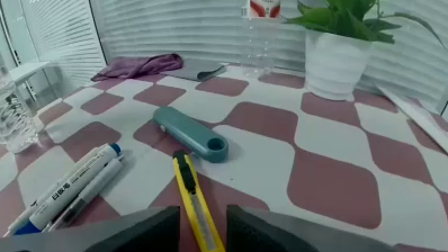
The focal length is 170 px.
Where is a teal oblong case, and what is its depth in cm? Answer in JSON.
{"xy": [190, 133], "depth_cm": 16.8}
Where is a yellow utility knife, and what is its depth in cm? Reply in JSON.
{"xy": [198, 221], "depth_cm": 10.8}
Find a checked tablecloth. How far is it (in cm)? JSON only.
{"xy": [342, 187], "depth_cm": 11.6}
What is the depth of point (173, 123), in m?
0.182
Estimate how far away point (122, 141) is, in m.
0.192
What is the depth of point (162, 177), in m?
0.146
